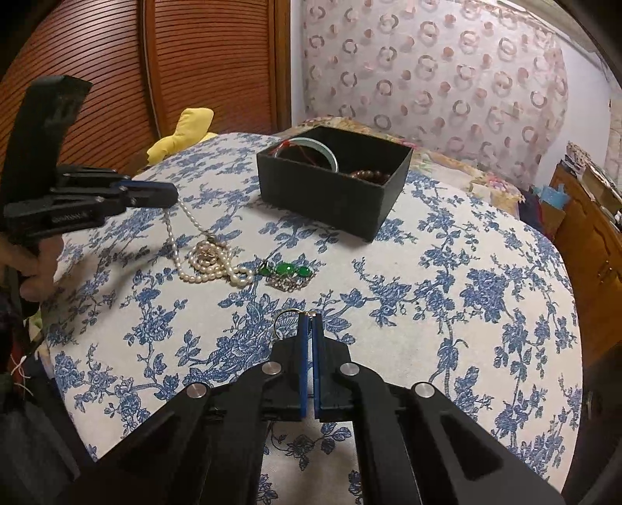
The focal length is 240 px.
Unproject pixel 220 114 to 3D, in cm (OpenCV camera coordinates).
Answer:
(-40.8, -67.2, 88.5)

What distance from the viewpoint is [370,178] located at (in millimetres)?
275

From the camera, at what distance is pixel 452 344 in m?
0.14

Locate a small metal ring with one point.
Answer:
(285, 322)

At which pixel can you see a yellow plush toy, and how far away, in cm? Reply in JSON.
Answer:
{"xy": [186, 131], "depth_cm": 54.2}

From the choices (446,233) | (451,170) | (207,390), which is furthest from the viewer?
(451,170)

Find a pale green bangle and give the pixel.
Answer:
[311, 149]

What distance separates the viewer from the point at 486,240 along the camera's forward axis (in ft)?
0.71

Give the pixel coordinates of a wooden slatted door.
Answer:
[136, 70]

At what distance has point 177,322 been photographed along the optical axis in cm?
15.1

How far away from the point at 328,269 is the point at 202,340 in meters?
0.11

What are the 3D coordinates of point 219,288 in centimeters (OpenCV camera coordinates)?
(-6.9, 2.0, 17.4)

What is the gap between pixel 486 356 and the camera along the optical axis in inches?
5.12

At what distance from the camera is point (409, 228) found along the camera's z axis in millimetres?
225

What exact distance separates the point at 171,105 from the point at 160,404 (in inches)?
38.54

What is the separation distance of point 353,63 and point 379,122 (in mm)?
593

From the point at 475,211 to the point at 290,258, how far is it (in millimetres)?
250

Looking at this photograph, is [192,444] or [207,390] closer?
[192,444]

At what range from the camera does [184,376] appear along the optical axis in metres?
0.12

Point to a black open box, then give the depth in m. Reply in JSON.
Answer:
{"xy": [331, 198], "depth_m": 0.201}

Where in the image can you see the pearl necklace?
(210, 260)

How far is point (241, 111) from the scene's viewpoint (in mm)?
982
